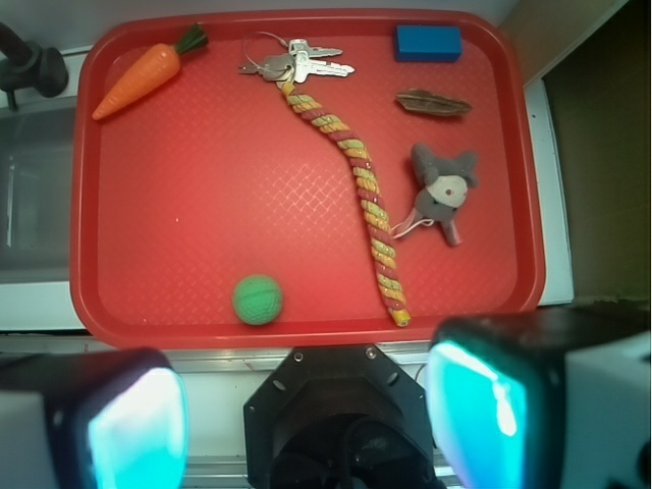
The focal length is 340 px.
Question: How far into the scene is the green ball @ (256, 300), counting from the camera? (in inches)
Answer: 9.6

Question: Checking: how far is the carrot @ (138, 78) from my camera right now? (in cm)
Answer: 27.8

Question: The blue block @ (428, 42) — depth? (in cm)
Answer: 29.1

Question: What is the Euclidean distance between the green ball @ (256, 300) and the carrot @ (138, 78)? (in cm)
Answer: 21.6

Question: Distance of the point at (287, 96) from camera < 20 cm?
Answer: No

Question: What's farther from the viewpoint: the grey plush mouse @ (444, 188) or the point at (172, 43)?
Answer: point at (172, 43)

